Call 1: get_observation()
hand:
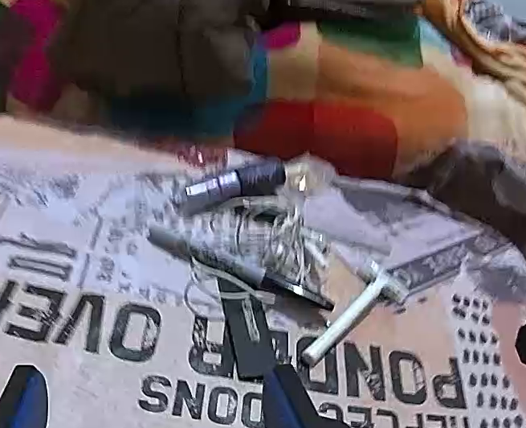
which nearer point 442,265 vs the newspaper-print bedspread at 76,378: the newspaper-print bedspread at 76,378
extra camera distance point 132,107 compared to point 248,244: 6.2 in
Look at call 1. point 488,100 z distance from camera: 21.8 in
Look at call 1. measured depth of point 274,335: 11.6 in
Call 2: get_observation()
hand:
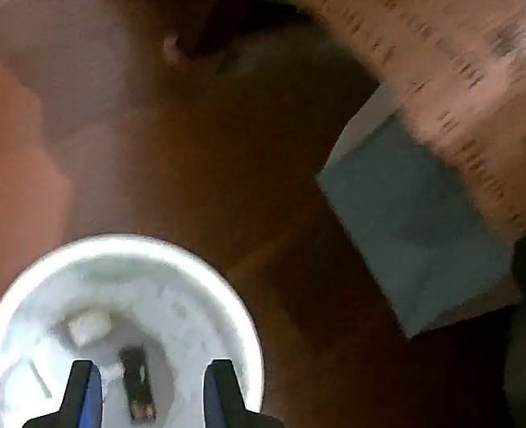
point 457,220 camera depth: 19.3 in
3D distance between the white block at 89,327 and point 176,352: 3.4 in
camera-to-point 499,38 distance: 9.4 in
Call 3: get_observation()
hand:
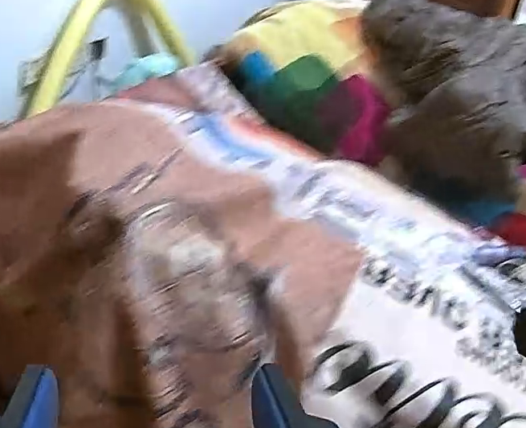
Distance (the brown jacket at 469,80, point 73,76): 41.6 in
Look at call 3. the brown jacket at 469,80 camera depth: 24.2 in
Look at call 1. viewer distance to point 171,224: 13.5 in
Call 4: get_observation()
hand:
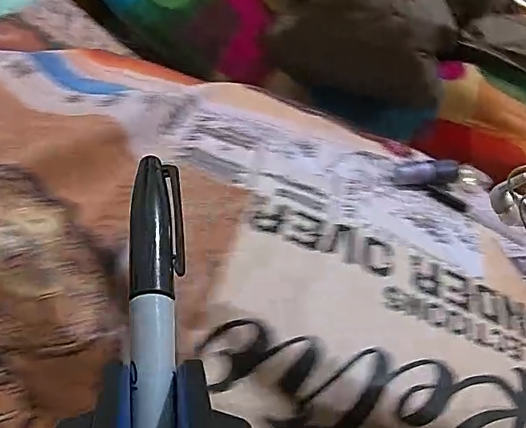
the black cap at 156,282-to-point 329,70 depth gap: 16.7 in
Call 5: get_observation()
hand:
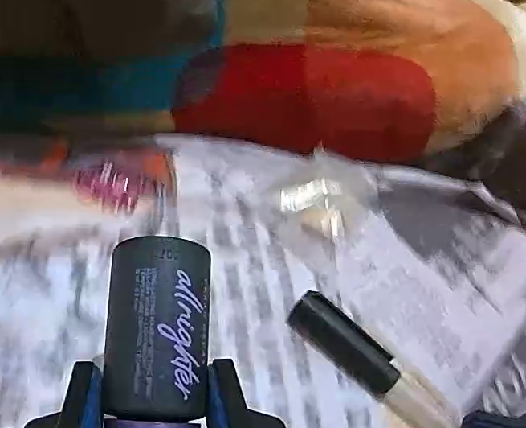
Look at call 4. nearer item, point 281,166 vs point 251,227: point 251,227
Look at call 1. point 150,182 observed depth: 14.8 in
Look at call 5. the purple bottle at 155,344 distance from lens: 4.0 in
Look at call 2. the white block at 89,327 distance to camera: 16.9 in
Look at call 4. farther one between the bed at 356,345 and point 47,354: the bed at 356,345
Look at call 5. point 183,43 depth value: 8.2 in
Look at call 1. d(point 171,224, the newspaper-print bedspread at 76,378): 5.4 in
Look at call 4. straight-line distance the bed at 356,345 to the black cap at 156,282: 8.6 in
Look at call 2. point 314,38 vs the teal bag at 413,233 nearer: the teal bag at 413,233
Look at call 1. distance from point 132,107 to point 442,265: 13.6 in
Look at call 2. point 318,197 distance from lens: 24.4 in
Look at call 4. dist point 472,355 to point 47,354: 11.7 in
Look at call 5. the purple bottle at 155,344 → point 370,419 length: 3.8 in
